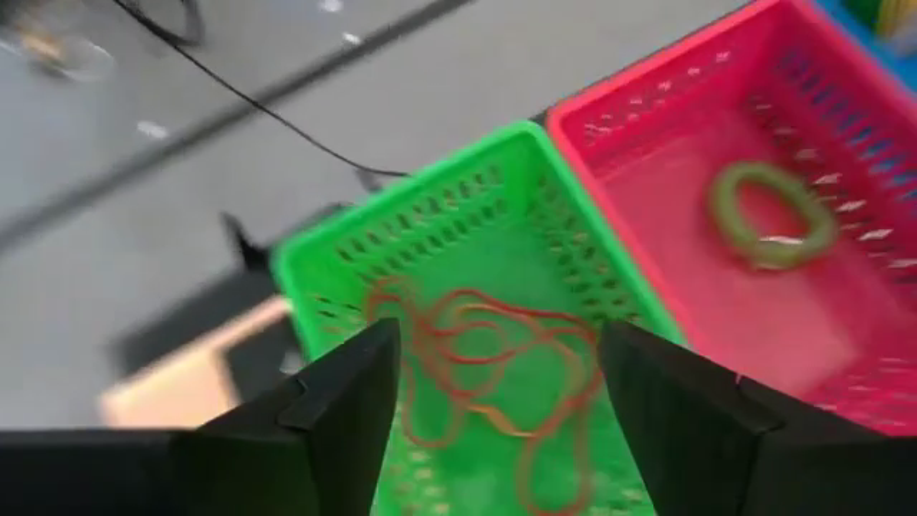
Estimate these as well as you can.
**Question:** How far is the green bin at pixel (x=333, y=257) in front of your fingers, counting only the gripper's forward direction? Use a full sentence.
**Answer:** In the pointing direction, the distance still to close between the jaws and the green bin at pixel (x=333, y=257) is 8.0cm.

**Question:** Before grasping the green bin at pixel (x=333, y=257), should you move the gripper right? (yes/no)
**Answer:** no

